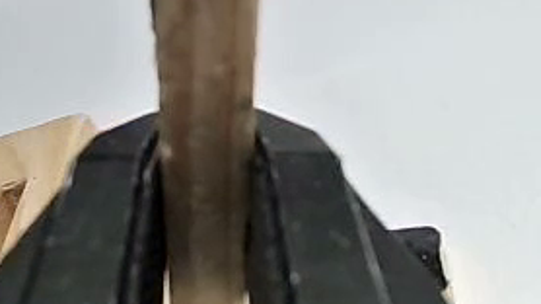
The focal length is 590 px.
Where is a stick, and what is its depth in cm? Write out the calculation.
Pixel: (205, 34)
Opposite edges: (158, 152), (252, 152)
Span in the image = 252 − 158 = 94 px
Actual span ≈ 1.2 cm
Distance from the camera = focal length × actual span / span in the image = 590 × 1.2 / 94 = 7.5 cm
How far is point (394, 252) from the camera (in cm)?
6.6
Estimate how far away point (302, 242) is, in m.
0.066
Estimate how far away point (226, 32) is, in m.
0.071
